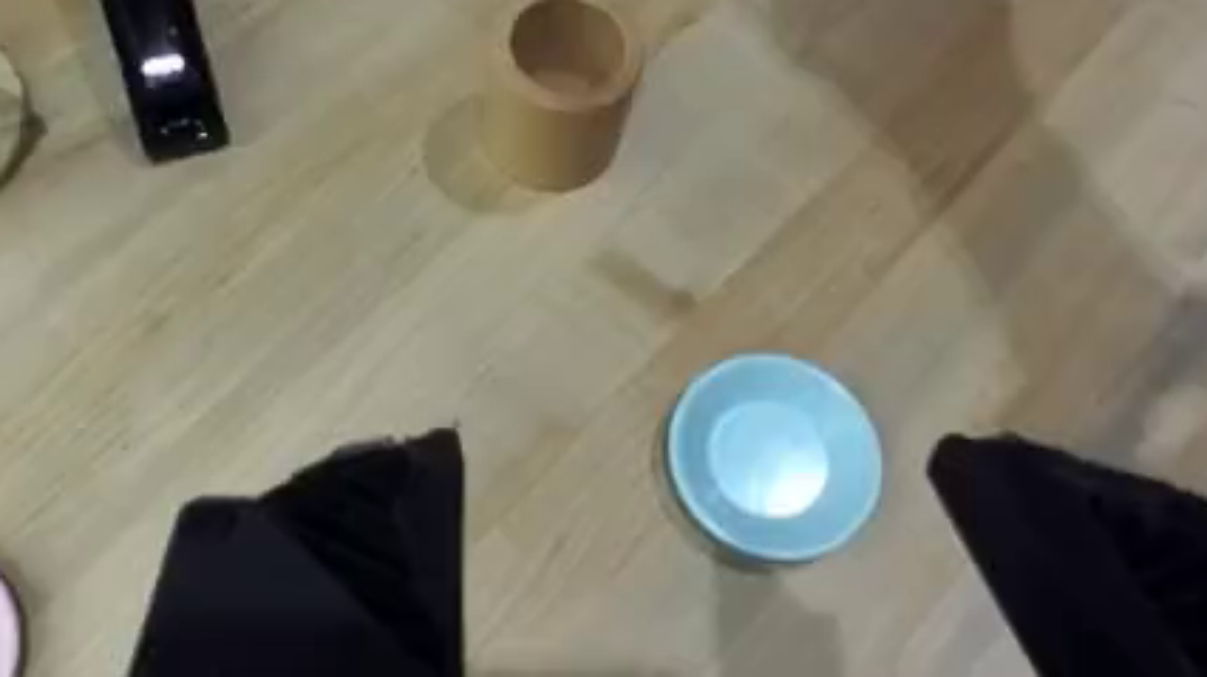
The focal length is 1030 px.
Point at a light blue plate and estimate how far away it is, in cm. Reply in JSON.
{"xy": [772, 431], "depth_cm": 39.2}
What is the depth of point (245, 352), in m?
0.397
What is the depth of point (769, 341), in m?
0.410
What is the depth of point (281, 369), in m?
0.395
